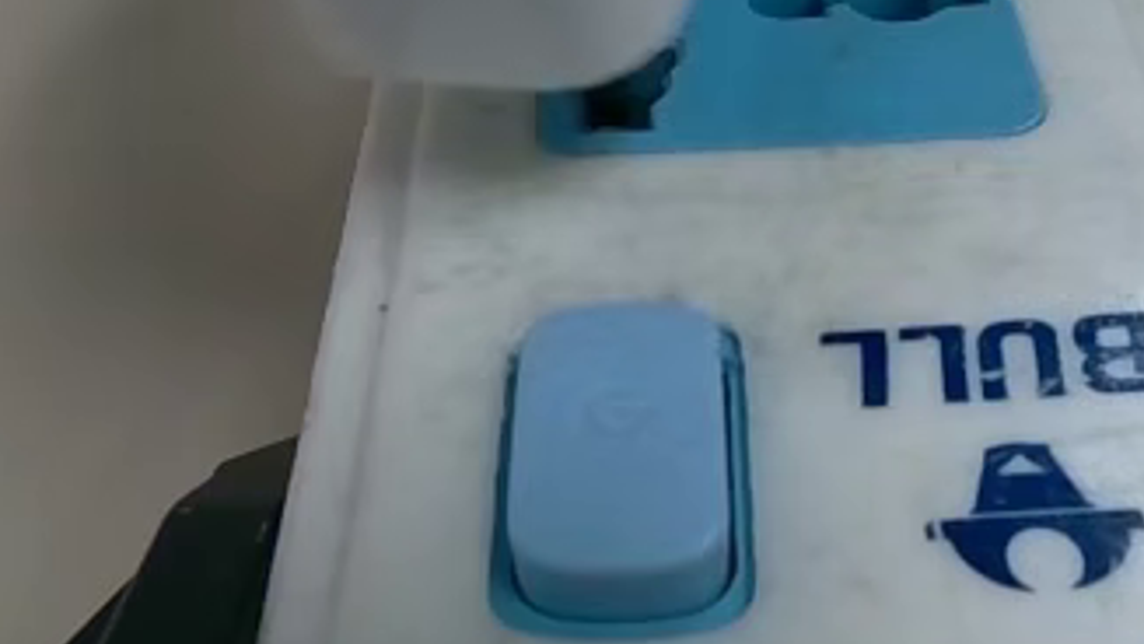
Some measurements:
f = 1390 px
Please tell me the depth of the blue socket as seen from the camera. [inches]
3.6
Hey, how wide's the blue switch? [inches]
0.5
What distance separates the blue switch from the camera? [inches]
2.7
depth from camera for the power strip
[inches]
2.7
